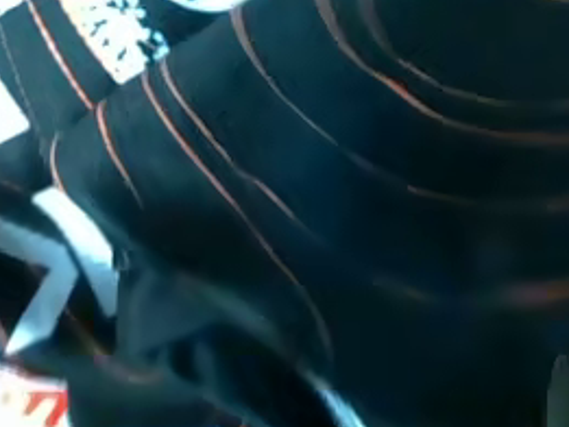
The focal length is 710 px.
Tell me the distance from the viewpoint to pixel (541,120). Tell me briefly.
4.2 inches.
Compute the depth of pixel (404,258) in camera coordinates. Tell me briefly.
About 4.6 inches from the camera.
I want to know how far pixel (456,201) is from the camera. Tell me briefly.
Roughly 4.4 inches.
Please tell me the depth of pixel (456,205) as seen from the camera. Tell me briefly.
Depth: 4.5 inches.
Depth of pixel (369,181) from the viewer? Tell me briefly.
The camera is 4.4 inches from pixel (369,181).
